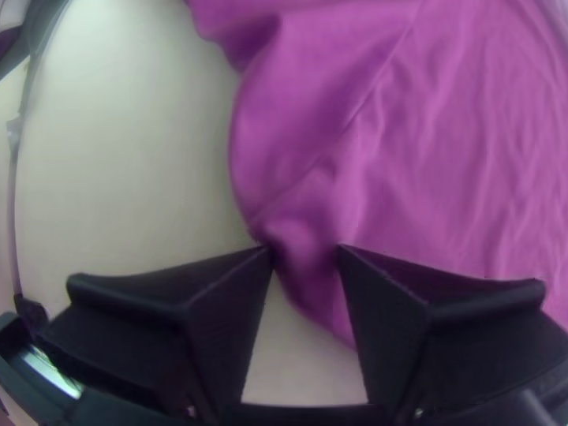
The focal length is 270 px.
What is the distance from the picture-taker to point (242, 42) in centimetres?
11.9

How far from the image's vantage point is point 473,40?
0.125 metres

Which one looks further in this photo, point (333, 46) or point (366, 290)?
point (333, 46)

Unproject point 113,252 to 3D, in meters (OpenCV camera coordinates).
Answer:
(-0.095, 0.025, 0.129)

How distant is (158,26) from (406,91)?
0.543ft

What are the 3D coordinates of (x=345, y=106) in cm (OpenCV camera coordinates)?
(2.8, -4.8, 11.5)

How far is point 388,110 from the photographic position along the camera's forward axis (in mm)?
118

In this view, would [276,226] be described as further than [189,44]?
No

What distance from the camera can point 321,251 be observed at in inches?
4.38

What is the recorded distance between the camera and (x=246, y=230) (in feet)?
0.409

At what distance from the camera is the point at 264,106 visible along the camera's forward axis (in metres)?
0.113

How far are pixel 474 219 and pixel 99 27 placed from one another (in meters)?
0.299

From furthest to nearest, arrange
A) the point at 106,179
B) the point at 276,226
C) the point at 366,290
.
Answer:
the point at 106,179, the point at 276,226, the point at 366,290

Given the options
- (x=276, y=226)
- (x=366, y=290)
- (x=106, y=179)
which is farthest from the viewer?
(x=106, y=179)

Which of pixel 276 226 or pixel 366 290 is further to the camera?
pixel 276 226

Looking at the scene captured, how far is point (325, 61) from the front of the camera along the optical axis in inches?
4.46

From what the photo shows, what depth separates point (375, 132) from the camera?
117mm

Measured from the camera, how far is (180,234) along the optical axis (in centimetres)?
12.8

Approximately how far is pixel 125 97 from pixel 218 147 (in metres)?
0.076

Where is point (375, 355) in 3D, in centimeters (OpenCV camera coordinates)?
(2.5, 4.3, 6.8)

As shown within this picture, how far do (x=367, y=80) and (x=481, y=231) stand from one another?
0.102 m

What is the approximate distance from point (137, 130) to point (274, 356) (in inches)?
5.51

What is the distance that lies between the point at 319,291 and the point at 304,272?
0.44 inches
